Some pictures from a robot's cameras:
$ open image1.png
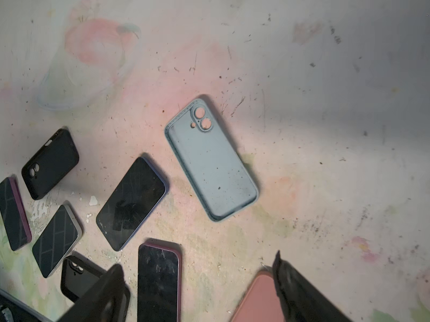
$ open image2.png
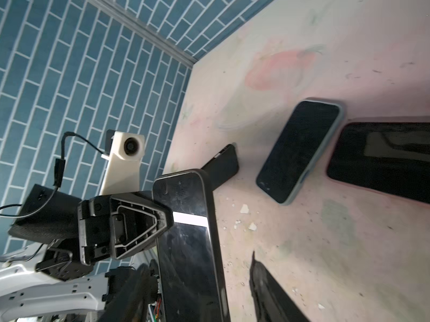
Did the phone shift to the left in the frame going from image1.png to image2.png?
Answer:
no
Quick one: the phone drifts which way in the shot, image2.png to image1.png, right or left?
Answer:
left
